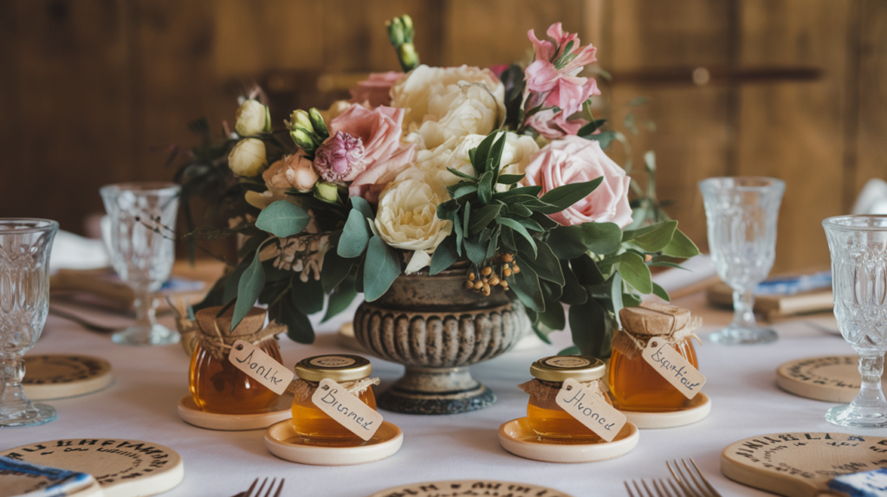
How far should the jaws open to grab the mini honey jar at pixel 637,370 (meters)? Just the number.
0.065
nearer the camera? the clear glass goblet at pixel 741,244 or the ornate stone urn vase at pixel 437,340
ornate stone urn vase
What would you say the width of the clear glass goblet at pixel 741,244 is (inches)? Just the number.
2.6
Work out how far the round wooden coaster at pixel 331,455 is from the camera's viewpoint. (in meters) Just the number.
0.838
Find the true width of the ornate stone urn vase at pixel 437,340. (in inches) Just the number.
4.8
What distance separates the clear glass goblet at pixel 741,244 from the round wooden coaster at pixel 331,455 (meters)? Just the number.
0.542
